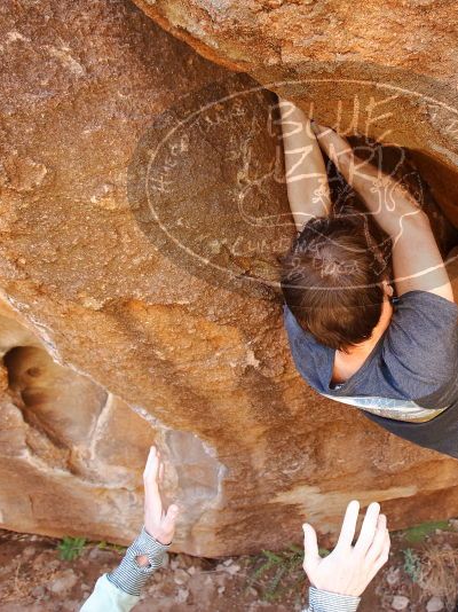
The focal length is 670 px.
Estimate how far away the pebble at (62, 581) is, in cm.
266.0
